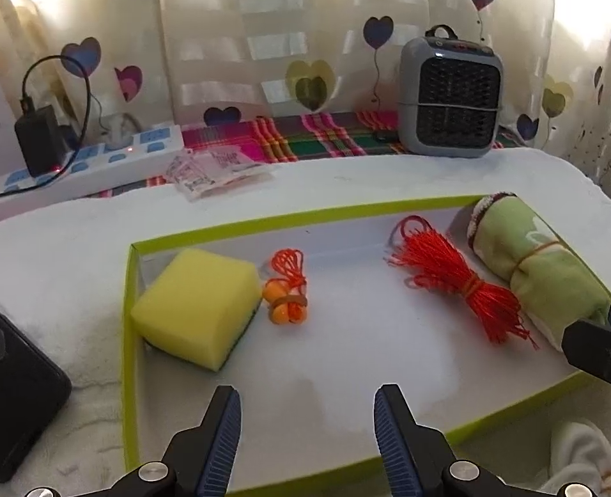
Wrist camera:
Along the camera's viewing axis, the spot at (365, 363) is 193 millimeters out.
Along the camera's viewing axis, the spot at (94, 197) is 352 millimeters out.
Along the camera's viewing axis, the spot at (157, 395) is 174 millimeters out.
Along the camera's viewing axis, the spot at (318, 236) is 250 millimeters out.
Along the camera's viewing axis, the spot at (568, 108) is 557 millimeters out.
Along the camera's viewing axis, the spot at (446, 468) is 72 millimeters out.
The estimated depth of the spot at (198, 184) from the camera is 318 millimeters.
